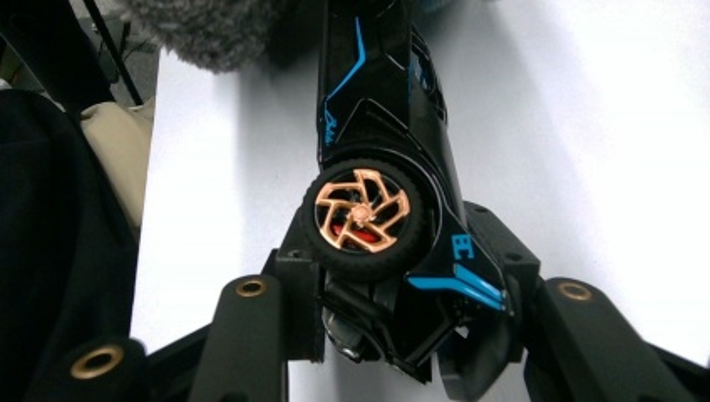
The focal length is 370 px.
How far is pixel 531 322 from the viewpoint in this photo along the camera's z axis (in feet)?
0.22

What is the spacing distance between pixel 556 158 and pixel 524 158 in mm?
12

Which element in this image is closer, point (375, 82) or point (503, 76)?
point (375, 82)

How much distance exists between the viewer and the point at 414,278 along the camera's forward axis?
0.218 ft

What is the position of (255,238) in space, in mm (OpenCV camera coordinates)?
(-36, 14, 133)

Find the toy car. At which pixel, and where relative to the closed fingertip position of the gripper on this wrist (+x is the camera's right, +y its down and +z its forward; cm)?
(380,158), offset (-0.3, -1.5, -3.7)

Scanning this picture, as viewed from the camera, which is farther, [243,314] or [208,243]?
[208,243]

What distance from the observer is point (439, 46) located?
0.565 ft

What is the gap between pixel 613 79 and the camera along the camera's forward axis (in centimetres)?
16.0

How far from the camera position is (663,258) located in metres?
0.12

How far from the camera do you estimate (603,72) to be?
0.530 feet

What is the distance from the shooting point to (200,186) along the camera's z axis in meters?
0.14

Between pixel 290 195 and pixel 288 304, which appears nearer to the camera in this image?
pixel 288 304

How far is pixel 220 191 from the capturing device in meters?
0.14

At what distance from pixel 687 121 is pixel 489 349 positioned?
0.15 metres

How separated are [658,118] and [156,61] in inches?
50.69

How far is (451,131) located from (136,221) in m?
0.22

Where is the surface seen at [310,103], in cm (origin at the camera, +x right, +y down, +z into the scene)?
(-1.9, -4.3, 16.0)
